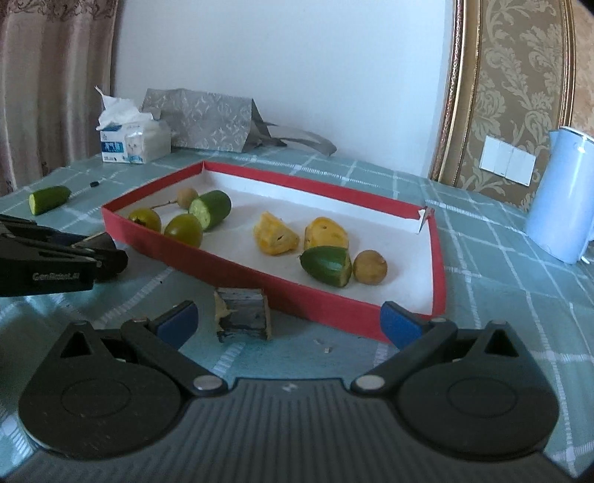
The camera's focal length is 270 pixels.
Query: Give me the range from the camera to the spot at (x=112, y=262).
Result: 17.8 centimeters
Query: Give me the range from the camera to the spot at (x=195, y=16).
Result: 70.3 centimeters
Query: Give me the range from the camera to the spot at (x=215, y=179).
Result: 38.6 centimeters
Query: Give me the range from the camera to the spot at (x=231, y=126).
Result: 53.0 centimeters
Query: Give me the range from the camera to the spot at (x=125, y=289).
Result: 19.2 centimeters
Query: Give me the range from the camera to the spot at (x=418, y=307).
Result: 20.3 centimeters
